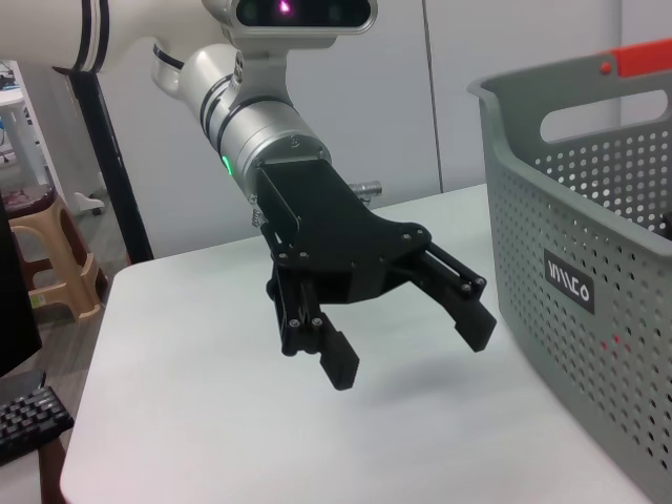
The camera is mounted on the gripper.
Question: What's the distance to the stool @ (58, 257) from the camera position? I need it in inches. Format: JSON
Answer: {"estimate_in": 84.6}

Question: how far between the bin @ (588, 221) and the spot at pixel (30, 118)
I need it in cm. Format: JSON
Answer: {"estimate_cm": 332.7}

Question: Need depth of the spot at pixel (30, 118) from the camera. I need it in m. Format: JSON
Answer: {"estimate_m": 3.137}

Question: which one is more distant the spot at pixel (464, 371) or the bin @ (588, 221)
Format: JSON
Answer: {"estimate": "spot at pixel (464, 371)"}

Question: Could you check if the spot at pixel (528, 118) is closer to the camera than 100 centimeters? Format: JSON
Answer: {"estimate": true}

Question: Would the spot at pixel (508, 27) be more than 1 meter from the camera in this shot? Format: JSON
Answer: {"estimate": false}

